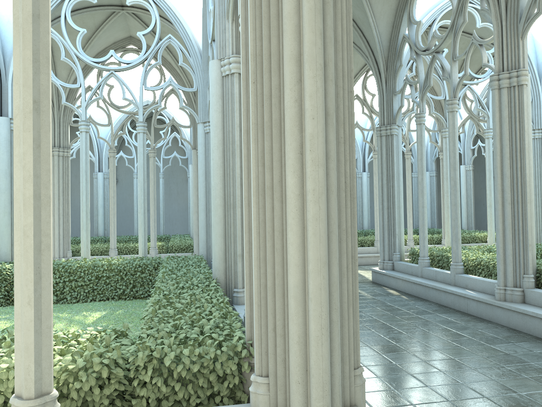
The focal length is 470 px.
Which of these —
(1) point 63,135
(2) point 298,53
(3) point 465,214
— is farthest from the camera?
(3) point 465,214

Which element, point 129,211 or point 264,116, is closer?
point 264,116

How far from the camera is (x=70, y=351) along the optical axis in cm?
340

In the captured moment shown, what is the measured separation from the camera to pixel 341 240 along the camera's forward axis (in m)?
3.01

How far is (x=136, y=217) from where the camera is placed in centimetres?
2358

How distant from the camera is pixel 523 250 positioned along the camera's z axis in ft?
24.5

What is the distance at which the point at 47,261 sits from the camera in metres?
2.76

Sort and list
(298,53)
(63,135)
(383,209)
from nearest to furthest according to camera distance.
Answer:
(298,53) < (383,209) < (63,135)

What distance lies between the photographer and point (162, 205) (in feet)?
78.2

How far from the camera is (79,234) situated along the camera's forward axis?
88.7 feet

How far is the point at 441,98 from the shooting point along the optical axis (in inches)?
494

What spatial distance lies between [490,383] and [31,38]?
204 inches

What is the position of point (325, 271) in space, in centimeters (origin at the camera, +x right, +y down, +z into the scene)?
(32, 40, 279)

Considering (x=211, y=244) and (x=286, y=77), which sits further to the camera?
(x=211, y=244)

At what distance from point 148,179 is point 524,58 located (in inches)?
917

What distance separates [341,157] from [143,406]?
2.12 meters

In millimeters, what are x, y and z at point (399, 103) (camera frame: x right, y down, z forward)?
(3340, -2610, 12215)

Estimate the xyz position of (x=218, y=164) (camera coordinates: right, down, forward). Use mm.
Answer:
(-753, -556, 6712)

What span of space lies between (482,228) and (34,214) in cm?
2944

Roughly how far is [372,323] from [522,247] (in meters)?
2.66

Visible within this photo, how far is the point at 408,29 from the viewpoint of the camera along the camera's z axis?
36.5ft

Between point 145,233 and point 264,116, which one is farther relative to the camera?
point 145,233

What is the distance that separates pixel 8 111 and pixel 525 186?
34.8 feet
